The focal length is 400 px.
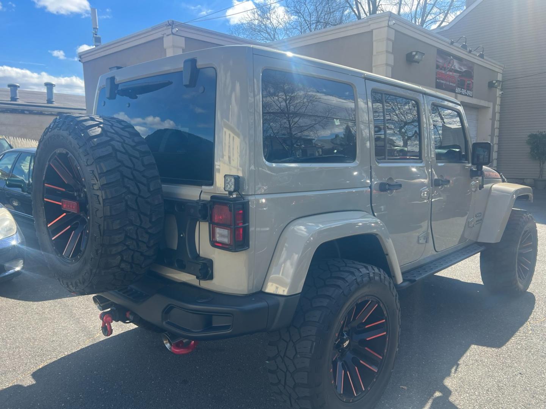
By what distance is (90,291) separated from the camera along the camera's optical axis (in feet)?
7.00

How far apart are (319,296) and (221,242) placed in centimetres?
62

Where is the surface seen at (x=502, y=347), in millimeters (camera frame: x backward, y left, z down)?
(-3295, -1893, 1180)

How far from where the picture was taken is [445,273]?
17.5ft

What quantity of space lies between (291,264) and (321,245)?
0.56 m

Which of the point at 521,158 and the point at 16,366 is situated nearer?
the point at 16,366

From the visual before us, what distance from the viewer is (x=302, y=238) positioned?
2.10m

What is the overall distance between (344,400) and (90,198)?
5.85ft

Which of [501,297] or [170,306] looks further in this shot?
[501,297]

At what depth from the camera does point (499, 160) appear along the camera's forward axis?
56.1ft

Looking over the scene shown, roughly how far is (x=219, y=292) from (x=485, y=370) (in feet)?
7.12

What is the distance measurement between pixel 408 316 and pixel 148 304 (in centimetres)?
267

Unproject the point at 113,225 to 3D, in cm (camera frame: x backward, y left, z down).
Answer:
(-196, 78, 10)

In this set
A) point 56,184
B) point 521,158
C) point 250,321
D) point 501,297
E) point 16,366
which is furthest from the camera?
point 521,158

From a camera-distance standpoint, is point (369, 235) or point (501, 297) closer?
point (369, 235)

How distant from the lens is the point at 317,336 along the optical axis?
2.08m

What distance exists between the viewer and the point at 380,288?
2.43 m

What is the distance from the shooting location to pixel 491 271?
167 inches

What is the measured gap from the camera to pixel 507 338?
3463mm

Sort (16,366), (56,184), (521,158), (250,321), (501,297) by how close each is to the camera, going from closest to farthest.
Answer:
(250,321) → (56,184) → (16,366) → (501,297) → (521,158)

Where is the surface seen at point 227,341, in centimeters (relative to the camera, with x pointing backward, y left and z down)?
(-339, 39, 116)

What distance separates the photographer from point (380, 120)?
9.33 feet

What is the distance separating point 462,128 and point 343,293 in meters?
2.54
